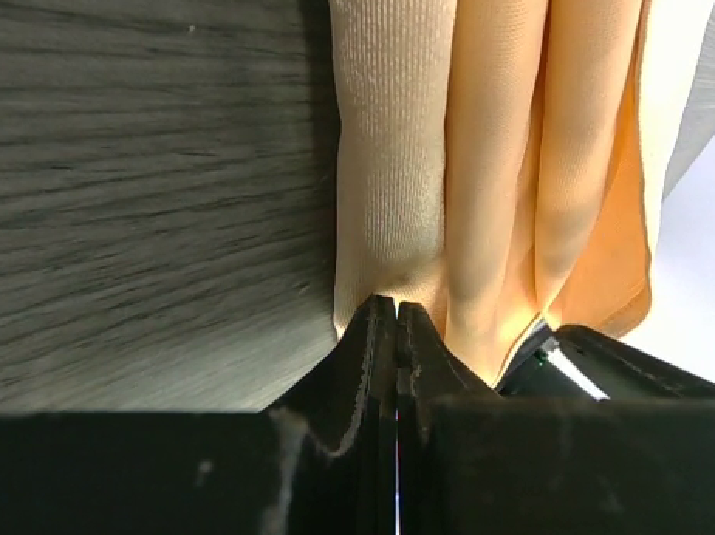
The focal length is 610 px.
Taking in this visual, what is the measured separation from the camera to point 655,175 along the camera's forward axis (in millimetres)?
140

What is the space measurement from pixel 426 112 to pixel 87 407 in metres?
0.07

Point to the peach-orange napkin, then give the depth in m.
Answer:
(482, 95), 0.100 m

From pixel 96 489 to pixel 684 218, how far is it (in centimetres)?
71.3

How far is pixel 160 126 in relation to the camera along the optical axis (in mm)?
70

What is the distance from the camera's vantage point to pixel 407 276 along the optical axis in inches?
4.92

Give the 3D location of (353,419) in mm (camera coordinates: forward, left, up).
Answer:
(76, 0, -19)

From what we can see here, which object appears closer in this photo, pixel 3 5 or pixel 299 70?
pixel 3 5

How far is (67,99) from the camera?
60mm

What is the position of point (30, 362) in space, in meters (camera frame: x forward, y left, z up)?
(0.081, 0.042, -0.012)

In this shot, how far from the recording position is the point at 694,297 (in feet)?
2.16

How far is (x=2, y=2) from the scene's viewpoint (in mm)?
50

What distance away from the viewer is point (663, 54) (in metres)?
0.12

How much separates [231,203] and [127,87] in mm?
28

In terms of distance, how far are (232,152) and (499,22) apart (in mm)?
46

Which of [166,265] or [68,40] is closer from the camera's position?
[68,40]

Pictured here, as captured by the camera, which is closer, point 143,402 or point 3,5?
point 3,5

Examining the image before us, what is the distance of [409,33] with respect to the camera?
82 millimetres
